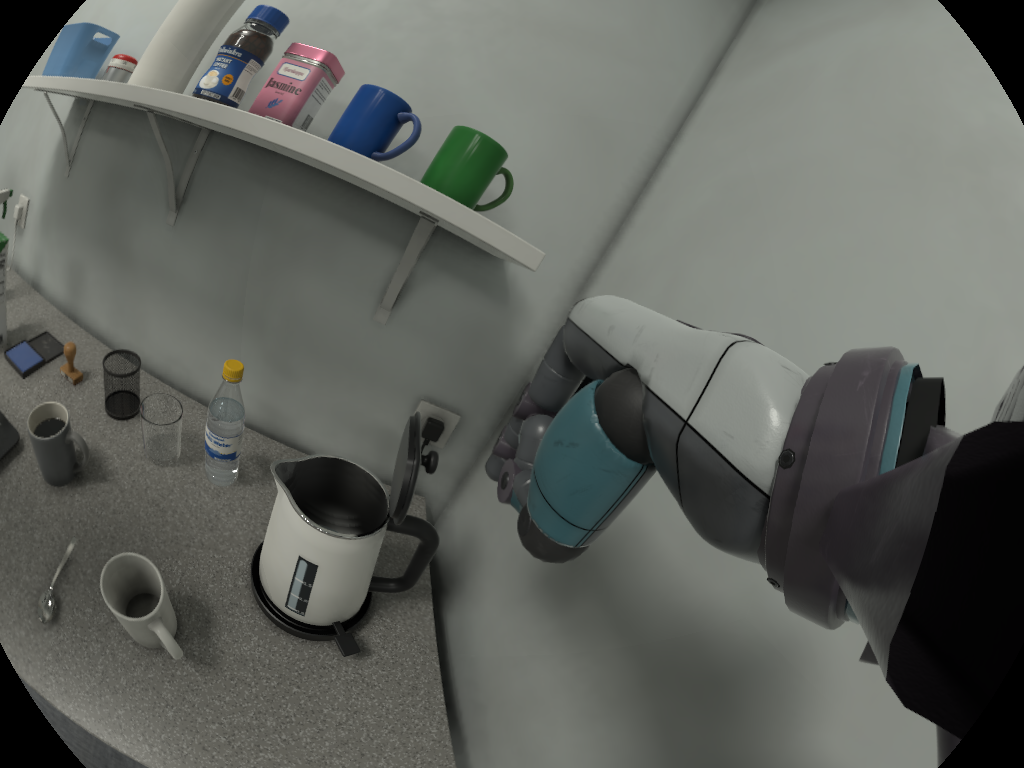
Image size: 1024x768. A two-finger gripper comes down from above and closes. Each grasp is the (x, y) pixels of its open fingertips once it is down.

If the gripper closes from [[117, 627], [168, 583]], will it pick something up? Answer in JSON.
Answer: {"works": true}

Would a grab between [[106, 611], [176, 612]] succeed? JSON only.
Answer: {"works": true}

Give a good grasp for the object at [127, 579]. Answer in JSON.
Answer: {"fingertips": [[106, 610], [175, 609]]}

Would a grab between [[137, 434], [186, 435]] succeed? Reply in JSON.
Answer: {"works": true}

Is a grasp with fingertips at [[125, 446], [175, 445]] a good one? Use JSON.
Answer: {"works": false, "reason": "slips"}

